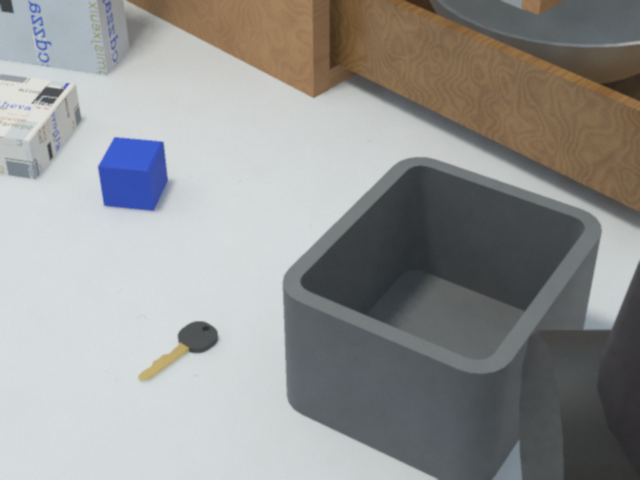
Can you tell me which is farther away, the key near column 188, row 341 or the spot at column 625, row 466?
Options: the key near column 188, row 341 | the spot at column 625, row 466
the key near column 188, row 341

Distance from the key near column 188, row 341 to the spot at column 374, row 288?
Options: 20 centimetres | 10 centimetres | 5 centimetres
10 centimetres

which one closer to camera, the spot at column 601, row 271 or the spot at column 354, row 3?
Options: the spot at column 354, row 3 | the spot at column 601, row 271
the spot at column 601, row 271

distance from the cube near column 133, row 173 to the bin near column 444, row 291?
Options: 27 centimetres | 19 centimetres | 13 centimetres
19 centimetres

